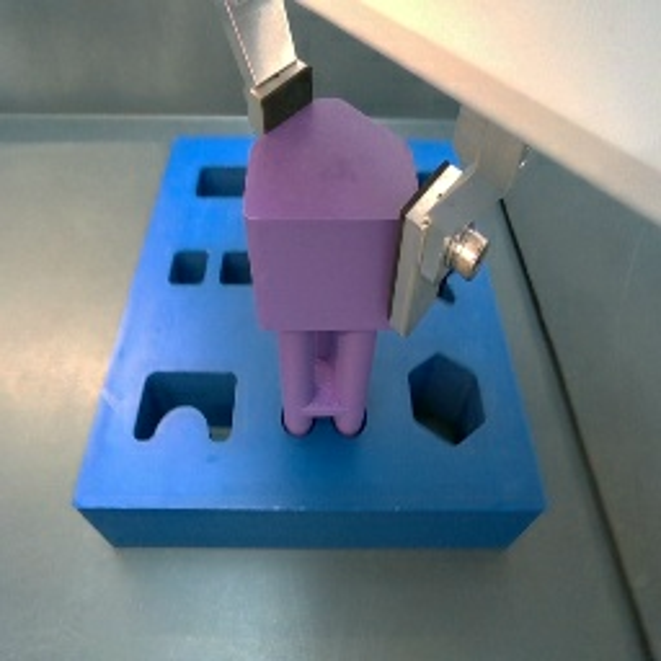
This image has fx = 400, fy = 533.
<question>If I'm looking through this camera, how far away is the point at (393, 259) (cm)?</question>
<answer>12.5 cm</answer>
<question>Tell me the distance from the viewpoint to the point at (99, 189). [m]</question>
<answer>0.369 m</answer>
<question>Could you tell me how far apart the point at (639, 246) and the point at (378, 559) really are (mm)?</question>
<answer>207 mm</answer>
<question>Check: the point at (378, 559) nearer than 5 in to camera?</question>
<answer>no</answer>
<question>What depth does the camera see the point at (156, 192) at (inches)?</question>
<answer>14.5 in</answer>
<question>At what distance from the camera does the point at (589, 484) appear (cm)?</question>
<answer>24.9 cm</answer>
